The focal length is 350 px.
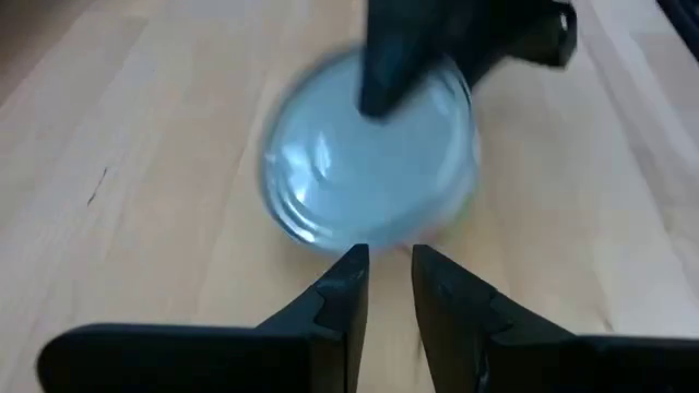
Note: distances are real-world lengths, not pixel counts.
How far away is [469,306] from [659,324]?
0.158 meters

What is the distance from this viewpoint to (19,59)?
0.701 ft

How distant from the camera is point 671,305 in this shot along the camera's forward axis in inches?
6.64

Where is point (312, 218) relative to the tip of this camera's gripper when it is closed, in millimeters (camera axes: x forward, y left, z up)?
(25, 25, 12)

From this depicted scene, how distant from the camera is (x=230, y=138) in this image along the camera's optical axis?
19.8cm

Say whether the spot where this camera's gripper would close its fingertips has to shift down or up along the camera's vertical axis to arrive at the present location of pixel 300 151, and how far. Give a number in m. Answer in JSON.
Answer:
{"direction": "up", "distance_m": 0.039}

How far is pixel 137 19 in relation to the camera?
0.798ft

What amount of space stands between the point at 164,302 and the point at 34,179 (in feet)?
0.321

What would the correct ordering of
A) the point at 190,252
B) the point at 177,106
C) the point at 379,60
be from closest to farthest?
1. the point at 379,60
2. the point at 190,252
3. the point at 177,106

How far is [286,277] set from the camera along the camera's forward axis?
6.30 inches

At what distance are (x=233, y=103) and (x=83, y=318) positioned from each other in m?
0.132

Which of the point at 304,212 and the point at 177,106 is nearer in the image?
the point at 304,212

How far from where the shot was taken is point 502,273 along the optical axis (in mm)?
169

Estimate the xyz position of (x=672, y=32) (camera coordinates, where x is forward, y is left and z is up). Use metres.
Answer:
(0.291, -0.265, 0.141)

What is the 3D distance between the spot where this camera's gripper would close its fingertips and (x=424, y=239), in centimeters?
7.0

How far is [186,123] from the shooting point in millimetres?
200

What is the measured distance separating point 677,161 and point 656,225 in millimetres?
58

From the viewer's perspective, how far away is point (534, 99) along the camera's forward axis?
0.234 m

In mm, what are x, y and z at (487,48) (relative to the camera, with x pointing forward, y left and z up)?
(152, -58, 66)

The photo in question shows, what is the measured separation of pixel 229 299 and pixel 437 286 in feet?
0.350

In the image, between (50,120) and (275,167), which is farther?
(50,120)

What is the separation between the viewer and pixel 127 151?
0.613 feet

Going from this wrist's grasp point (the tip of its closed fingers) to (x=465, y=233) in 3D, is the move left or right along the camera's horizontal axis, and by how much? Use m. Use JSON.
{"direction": "right", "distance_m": 0.047}

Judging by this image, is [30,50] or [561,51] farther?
[30,50]

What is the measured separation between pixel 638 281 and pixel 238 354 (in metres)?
0.208

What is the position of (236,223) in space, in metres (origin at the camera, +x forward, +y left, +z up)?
(0.171, 0.056, -0.011)

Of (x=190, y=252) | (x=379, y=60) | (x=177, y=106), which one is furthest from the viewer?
(x=177, y=106)
